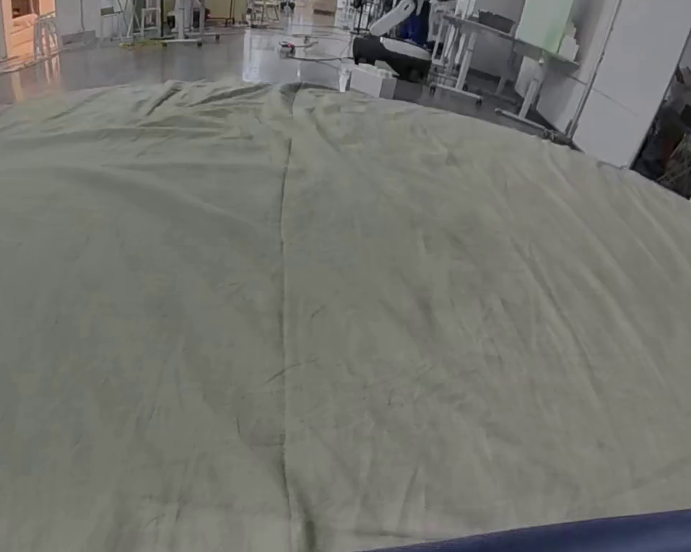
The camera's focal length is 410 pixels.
[request] I want to know how far the spot at pixel (471, 432) is from the camera. Round it.
[reply] Close to 20 centimetres.
[request] For this image, is the camera closer to the spot at pixel (399, 167) or not, when compared with the spot at pixel (501, 109)? (yes/no)
[reply] Yes
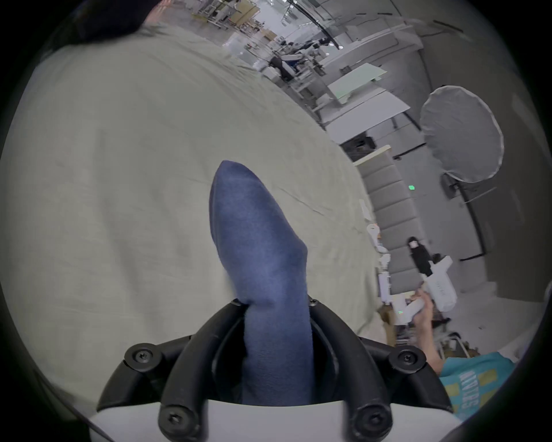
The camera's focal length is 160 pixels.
[request] I want to know how far the spot at pixel (159, 193) is from the camera. Round it.
[reply] Close to 17 centimetres.
[request] For this image, is the camera closer to the spot at pixel (406, 153) or not, when compared with the spot at pixel (197, 230)? (yes/no)
[reply] No
